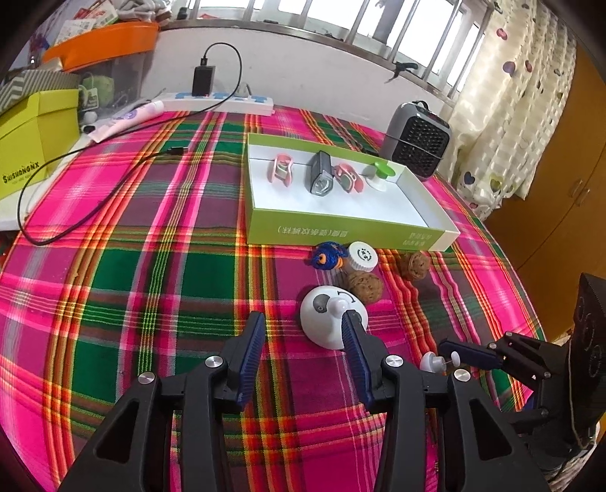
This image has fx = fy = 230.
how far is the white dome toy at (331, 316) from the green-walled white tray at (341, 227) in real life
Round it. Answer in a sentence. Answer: The Euclidean distance from the green-walled white tray at (341, 227) to the white dome toy at (331, 316) measures 0.07 m.
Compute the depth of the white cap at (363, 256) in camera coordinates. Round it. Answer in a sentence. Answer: Looking through the camera, the white cap at (363, 256) is about 0.18 m away.
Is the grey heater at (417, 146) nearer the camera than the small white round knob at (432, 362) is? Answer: No.
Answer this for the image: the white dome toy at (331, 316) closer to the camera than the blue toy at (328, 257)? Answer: Yes.
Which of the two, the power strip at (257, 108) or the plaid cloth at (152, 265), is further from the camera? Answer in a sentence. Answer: Out of the power strip at (257, 108) and the plaid cloth at (152, 265), the one further from the camera is the power strip.
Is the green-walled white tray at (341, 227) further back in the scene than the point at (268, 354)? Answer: Yes.
